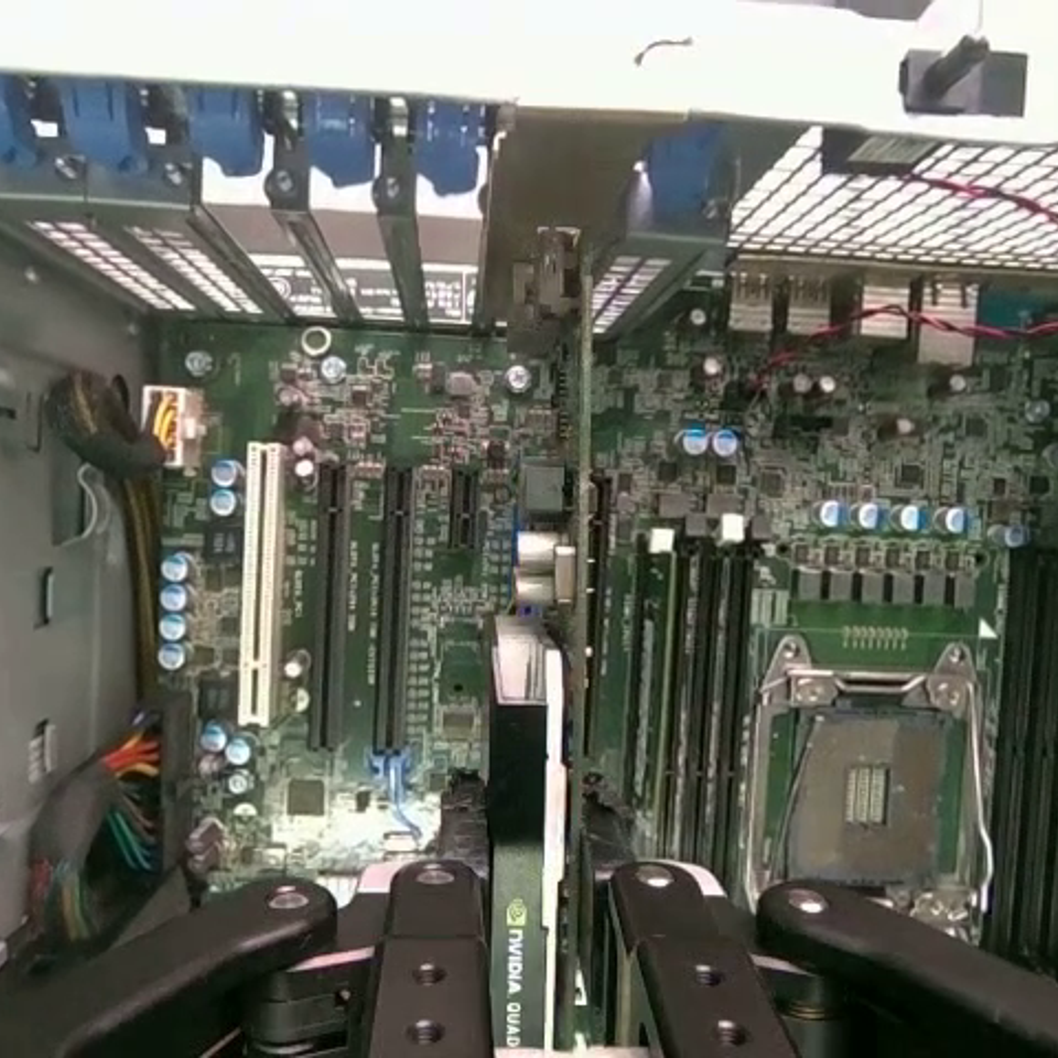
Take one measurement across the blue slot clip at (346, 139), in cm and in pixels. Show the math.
Actual size ≈ 1.2 cm
Edge pixels: (307, 139), (373, 139)
Size in the image = 373 − 307 = 66 px
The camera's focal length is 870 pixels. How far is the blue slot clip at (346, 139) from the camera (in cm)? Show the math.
Distance from the camera = focal length × actual size / size in the image = 870 × 1.2 / 66 = 15.8 cm
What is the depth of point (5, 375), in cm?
19.0
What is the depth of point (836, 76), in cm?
12.5
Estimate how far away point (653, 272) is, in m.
0.192
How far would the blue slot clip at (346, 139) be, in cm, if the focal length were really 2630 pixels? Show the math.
Distance from the camera = focal length × actual size / size in the image = 2630 × 1.2 / 66 = 47.8 cm
